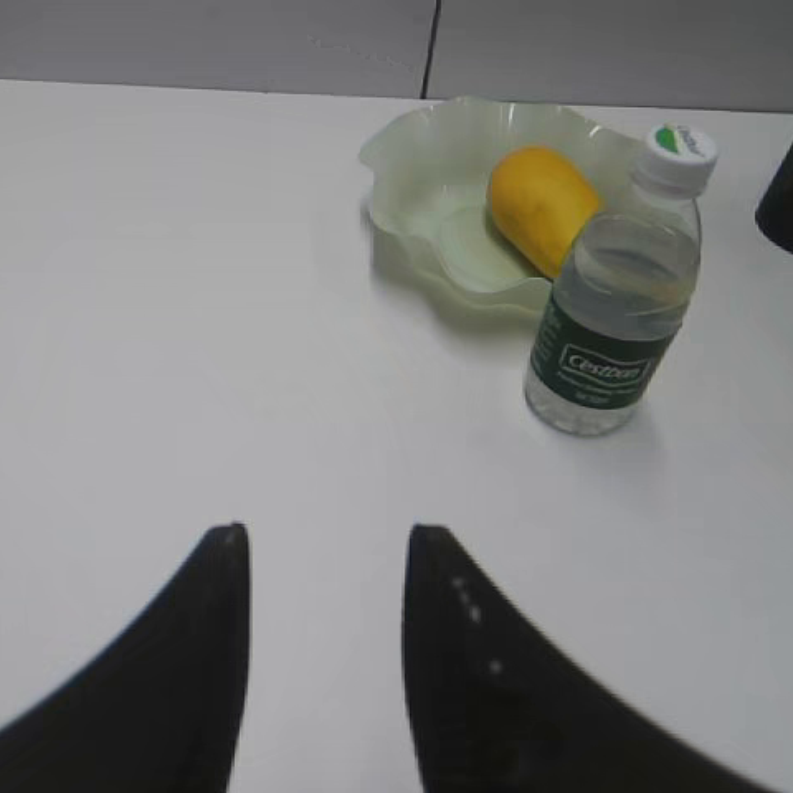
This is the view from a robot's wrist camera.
Need the bottle's length. No need to be exact. Write numbers in words.
seventeen centimetres
Any idea how wide the bottle is? No need to be exact. Write numbers in words.
six centimetres
Determine whether the white cap is narrower than 5 centimetres. Return a boolean.
true
Find which of the bottle and the plate lies farther from the camera.
the plate
Measure the plate at (433, 157) to the bottle at (625, 284), straight line. No need to be exact. Write numbers in words.
twenty-four centimetres
